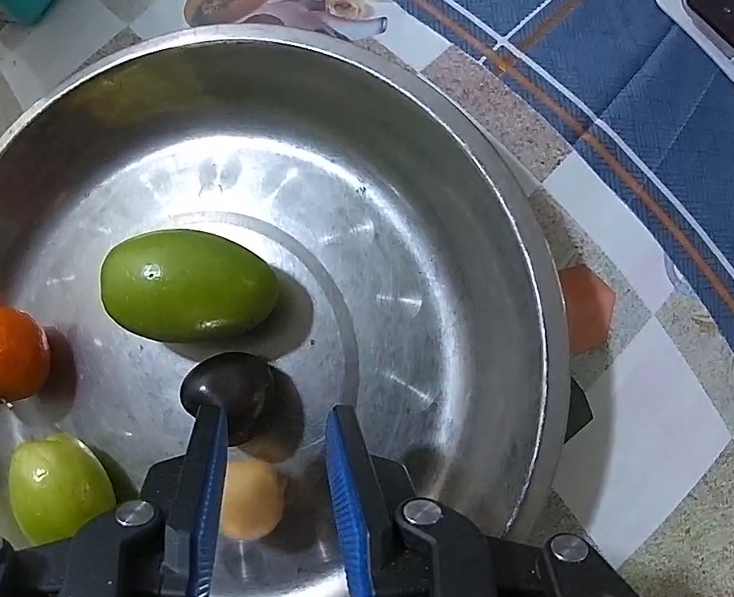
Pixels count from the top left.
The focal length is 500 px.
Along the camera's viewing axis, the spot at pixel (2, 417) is 0.16m out.
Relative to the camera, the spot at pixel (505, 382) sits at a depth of 0.14m.
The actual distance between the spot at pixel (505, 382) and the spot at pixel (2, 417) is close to 0.19m.
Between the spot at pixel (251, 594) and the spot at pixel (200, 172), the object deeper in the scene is the spot at pixel (200, 172).
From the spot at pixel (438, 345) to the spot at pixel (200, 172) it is 0.11m.
